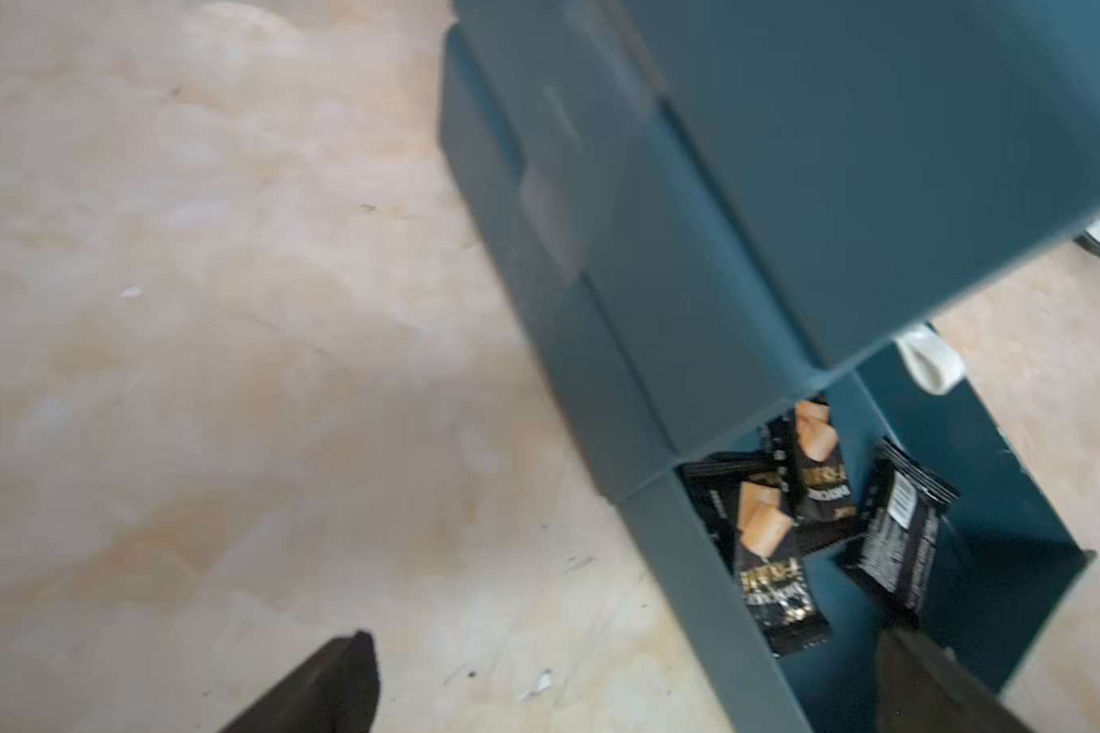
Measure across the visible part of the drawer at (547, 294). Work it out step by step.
Physical span: about 19.4 cm
Opposite edges: (443, 84), (641, 482)
Span in pixels = sqrt((641 - 443)^2 + (482 - 84)^2) = 445 px
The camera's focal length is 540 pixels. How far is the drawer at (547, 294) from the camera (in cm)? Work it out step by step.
Depth = focal length * physical span / span in pixels = 540 * 19.4 / 445 = 23.5 cm
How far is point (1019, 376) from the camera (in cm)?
41.0
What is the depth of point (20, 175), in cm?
22.1
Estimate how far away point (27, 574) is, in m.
0.18
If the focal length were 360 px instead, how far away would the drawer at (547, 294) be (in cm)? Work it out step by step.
Depth = focal length * physical span / span in pixels = 360 * 19.4 / 445 = 15.7 cm
